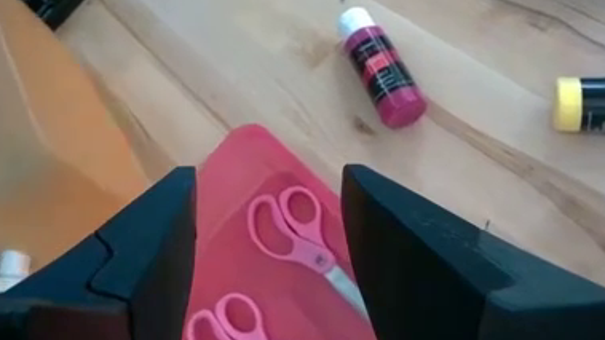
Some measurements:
- Hooking the pink bottle at x=401, y=106 and towing it rightward across the picture would take it which way, away from the centre or toward the centre?
- away from the centre
- If the photo were mistakenly rotated 180 degrees and then flipped left-to-right, which side of centre would the pink bottle at x=401, y=106 be on, right or left?
- right
